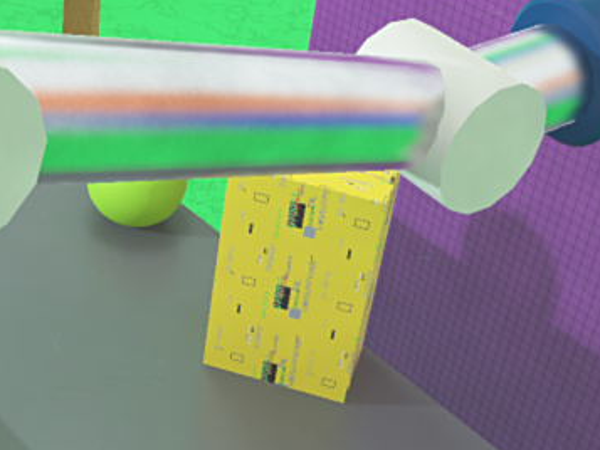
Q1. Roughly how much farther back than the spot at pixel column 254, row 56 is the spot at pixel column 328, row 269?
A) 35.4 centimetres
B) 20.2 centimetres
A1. A) 35.4 centimetres

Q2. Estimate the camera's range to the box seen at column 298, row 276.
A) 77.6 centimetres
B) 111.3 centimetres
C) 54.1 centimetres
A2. A) 77.6 centimetres

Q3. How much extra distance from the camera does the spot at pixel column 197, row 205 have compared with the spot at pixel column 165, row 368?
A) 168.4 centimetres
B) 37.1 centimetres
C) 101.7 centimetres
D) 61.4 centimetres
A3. A) 168.4 centimetres

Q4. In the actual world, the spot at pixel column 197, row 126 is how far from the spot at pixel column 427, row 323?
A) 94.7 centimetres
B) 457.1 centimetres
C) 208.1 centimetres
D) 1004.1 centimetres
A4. A) 94.7 centimetres

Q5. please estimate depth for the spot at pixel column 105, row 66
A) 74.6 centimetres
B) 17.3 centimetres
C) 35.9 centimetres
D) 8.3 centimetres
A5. C) 35.9 centimetres

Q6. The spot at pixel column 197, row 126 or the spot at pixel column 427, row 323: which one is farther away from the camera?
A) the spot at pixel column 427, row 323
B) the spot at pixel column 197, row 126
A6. A) the spot at pixel column 427, row 323

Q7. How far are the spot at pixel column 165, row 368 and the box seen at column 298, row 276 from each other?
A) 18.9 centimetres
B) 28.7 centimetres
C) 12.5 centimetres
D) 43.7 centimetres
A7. C) 12.5 centimetres

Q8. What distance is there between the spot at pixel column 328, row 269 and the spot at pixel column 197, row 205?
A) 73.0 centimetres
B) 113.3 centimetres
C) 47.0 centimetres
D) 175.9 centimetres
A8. D) 175.9 centimetres

